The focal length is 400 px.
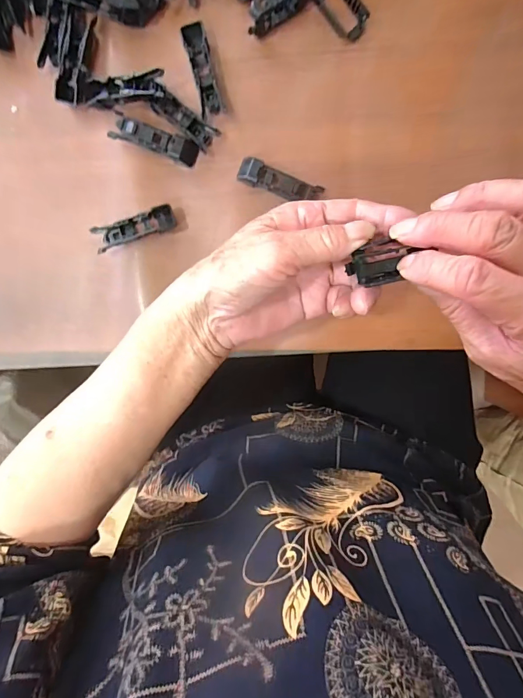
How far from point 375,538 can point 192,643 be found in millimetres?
132

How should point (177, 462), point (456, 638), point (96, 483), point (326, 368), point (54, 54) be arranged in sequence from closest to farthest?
point (456, 638) → point (96, 483) → point (54, 54) → point (177, 462) → point (326, 368)

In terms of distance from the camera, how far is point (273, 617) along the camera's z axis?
0.683ft

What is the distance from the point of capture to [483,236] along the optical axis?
0.18m

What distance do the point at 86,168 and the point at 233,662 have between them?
359mm

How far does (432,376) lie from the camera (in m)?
0.43

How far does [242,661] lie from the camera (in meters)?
0.19

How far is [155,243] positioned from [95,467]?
185 mm

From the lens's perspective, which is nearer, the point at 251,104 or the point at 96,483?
the point at 96,483

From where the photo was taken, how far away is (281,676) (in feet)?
0.59

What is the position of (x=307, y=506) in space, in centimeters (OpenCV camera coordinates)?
(3.4, 11.6, 29.3)

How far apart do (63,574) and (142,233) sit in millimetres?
245

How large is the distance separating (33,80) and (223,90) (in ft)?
0.53

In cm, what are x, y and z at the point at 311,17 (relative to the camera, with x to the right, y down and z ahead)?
(3.9, -25.5, 30.4)

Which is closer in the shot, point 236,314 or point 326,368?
point 236,314

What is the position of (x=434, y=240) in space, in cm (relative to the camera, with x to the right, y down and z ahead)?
(8.4, -5.3, 19.3)

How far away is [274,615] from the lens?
20.9 cm

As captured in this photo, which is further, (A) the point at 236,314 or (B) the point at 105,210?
(B) the point at 105,210

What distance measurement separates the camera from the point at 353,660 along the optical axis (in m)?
0.18

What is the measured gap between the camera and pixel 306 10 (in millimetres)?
304

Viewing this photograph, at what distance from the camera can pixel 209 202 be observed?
12.90 inches

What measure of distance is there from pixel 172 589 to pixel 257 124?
0.34 metres

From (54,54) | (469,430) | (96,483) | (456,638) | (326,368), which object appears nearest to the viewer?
(456,638)
